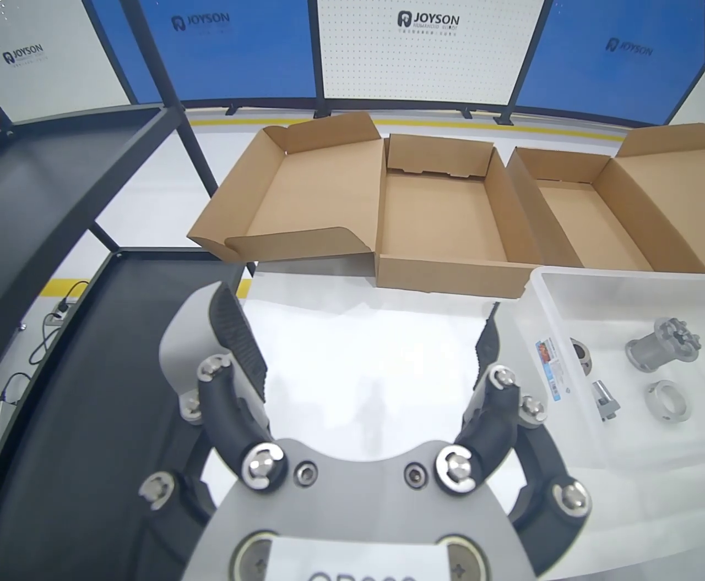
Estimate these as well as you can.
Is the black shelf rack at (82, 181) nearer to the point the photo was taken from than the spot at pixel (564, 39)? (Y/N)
Y
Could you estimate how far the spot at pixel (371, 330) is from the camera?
0.348 m.
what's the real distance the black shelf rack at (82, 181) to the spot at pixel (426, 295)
Close to 0.452 m.
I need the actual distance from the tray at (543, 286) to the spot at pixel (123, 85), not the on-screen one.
2.734 m or so.
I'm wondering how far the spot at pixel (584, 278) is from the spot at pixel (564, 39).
That's roughly 2.364 m.
